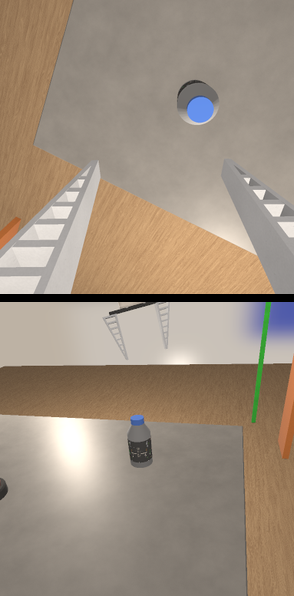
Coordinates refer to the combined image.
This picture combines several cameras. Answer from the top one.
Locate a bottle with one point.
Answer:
[197, 104]

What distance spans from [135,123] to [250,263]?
66.98 inches

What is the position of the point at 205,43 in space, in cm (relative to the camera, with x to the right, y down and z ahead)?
(8.9, -15.7, 33.1)

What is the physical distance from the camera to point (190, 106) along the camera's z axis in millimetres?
251

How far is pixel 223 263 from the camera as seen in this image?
1636mm

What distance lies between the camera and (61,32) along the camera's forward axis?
122.3 cm

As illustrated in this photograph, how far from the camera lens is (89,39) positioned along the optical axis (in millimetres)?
351

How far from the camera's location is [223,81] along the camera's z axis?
0.345 metres

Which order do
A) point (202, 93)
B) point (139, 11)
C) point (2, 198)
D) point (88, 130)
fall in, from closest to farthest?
point (202, 93), point (139, 11), point (88, 130), point (2, 198)

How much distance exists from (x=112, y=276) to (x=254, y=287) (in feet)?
3.737

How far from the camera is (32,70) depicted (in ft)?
4.341

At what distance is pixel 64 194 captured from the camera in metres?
0.105

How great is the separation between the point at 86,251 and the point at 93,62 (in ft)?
5.926

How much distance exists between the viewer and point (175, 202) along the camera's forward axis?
436mm

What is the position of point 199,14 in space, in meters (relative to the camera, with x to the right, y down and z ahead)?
(0.077, -0.195, 0.318)

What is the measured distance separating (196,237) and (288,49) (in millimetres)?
1512

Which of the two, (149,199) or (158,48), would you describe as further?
(149,199)

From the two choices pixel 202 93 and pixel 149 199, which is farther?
pixel 149 199
